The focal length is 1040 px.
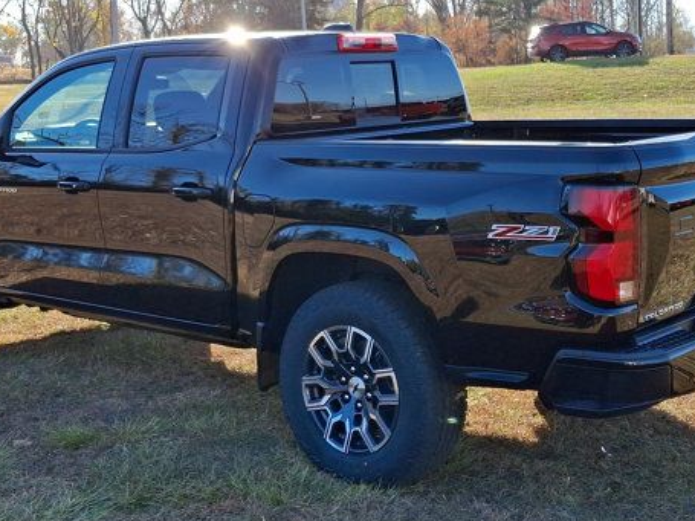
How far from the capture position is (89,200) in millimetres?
4968

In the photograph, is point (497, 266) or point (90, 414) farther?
point (90, 414)

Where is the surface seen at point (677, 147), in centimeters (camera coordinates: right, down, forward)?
(111, -38, 348)

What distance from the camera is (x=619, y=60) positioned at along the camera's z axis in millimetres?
37341

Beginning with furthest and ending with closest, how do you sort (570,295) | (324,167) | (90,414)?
1. (90,414)
2. (324,167)
3. (570,295)

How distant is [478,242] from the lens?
11.7ft

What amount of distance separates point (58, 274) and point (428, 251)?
2351mm

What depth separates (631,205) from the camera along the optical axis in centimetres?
332

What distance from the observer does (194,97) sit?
466cm

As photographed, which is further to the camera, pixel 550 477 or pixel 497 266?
pixel 550 477

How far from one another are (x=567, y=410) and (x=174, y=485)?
159cm

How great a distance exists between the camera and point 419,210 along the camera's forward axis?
12.2 feet

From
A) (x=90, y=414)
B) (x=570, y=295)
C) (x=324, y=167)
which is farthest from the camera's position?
(x=90, y=414)

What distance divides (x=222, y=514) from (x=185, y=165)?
1.51 metres

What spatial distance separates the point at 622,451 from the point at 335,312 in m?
1.41

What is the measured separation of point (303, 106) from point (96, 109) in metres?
1.14

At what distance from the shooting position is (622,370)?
3.36 m

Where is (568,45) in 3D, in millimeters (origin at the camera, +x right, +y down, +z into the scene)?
(8758, -8512, 40763)

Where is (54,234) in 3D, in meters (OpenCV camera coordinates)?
(-1.48, -0.13, 5.24)

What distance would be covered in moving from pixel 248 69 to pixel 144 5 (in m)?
70.4

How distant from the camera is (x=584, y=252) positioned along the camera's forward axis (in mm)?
3332

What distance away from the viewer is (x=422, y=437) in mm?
3861

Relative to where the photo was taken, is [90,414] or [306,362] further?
[90,414]
